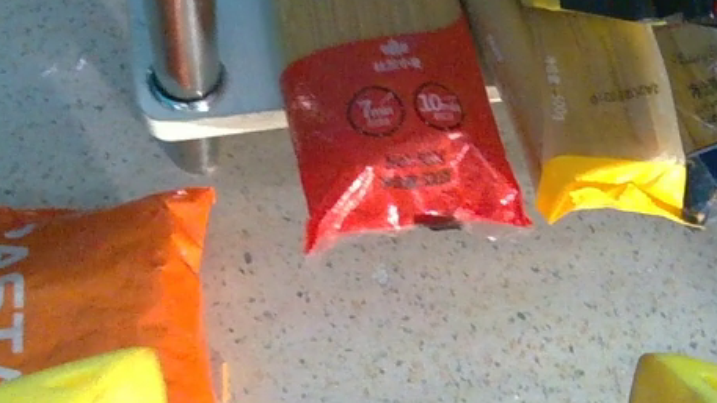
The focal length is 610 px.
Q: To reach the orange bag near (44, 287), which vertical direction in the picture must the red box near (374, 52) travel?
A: down
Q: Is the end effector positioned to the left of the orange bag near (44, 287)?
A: no
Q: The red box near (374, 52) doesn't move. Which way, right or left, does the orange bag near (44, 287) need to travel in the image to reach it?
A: right
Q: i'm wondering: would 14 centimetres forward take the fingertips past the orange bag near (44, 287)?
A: yes
